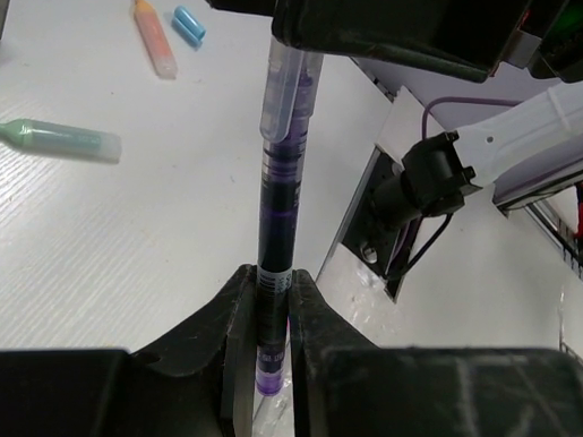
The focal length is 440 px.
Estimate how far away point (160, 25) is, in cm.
48.5
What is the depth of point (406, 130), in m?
0.74
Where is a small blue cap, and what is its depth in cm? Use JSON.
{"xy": [183, 22], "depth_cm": 50.6}
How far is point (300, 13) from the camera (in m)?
0.07
